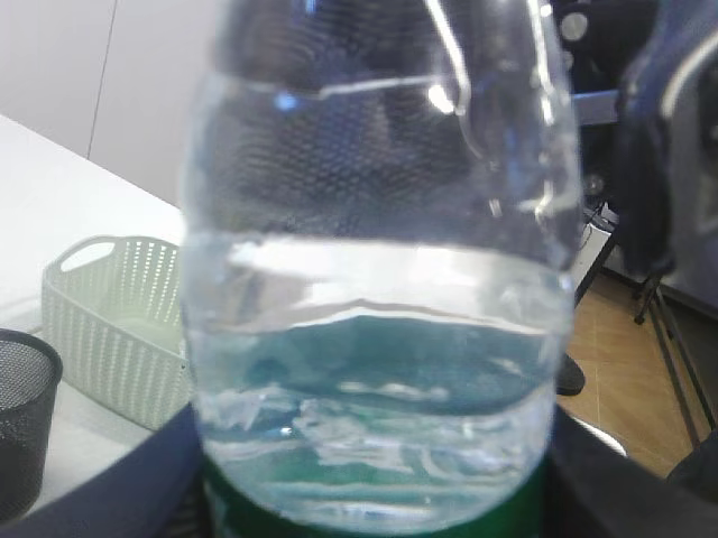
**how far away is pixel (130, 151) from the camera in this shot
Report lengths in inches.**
around 52.8 inches

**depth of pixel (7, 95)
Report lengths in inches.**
around 40.1 inches

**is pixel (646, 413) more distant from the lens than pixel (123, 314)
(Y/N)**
Y

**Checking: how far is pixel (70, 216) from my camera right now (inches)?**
around 28.9 inches

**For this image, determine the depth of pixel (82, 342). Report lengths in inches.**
around 17.4 inches

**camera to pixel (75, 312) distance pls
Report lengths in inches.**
around 17.1 inches

